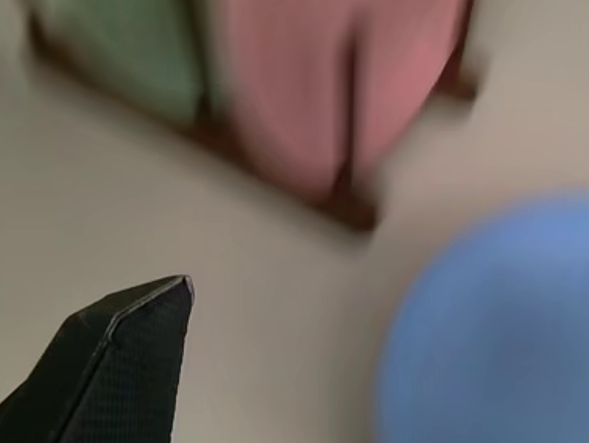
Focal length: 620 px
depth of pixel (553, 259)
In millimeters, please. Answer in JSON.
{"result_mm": 260}

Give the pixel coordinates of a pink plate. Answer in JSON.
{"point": [338, 24]}

